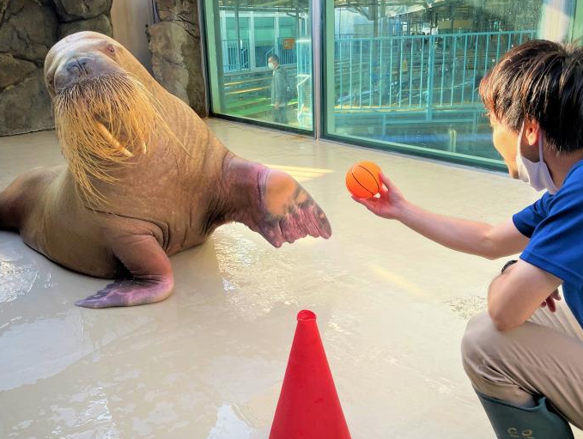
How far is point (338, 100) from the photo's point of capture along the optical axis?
670 centimetres

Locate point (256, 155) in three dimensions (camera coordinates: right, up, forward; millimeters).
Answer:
(-345, 619, 6071)

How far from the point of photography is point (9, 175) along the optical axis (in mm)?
5467

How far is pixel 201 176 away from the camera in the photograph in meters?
2.97

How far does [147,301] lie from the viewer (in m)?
2.68

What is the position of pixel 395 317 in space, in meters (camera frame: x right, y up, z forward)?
(0.42, -0.39, 2.48)

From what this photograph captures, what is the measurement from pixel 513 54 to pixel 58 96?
1806 mm

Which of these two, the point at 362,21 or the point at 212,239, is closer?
the point at 212,239

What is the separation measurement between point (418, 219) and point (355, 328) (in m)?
0.74

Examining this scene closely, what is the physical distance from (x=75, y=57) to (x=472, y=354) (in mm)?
2015

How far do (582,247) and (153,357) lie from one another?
1.58m

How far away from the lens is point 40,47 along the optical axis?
8273 mm

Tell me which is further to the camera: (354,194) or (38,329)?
(38,329)

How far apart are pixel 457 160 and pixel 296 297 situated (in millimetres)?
3130

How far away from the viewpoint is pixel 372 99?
6315 millimetres

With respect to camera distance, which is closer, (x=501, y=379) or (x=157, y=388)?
(x=501, y=379)

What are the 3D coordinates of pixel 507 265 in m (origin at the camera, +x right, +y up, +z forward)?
(0.51, -0.11, 1.46)

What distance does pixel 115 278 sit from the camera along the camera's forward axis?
9.85ft

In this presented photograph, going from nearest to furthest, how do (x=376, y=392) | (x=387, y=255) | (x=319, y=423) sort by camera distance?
(x=319, y=423)
(x=376, y=392)
(x=387, y=255)

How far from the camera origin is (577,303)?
1.41 metres

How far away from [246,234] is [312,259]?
0.66 m

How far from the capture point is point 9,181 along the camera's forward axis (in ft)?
17.1

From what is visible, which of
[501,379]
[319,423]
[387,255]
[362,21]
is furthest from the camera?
[362,21]
